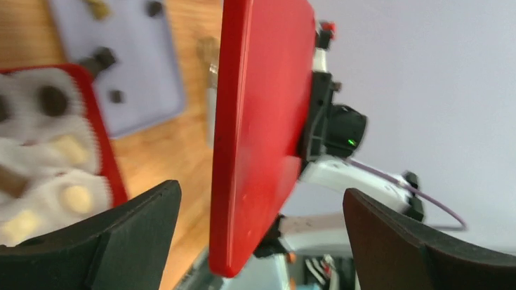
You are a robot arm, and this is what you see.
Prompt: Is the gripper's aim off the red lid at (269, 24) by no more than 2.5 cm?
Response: no

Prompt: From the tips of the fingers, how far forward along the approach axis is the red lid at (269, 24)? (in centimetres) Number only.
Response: 8

